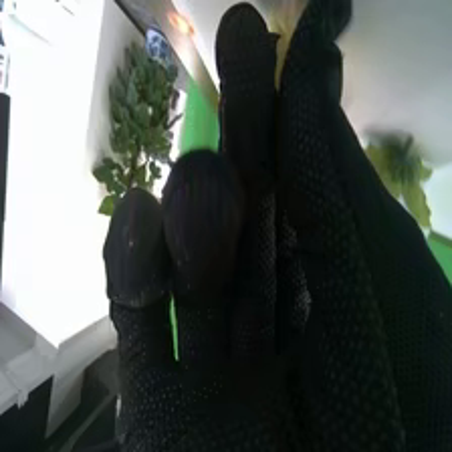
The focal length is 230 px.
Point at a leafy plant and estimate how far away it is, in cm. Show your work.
Pixel: (136, 111)
Endpoints: (112, 127), (169, 138)
Apparent size = √((169 - 112)² + (138 - 127)²) = 58 px
Real size ≈ 66.4 cm
Distance from the camera = focal length × real size / apparent size = 230 × 66.4 / 58 = 263.3 cm
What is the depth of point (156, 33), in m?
2.654
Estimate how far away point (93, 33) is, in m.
2.404
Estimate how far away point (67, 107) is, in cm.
237.3
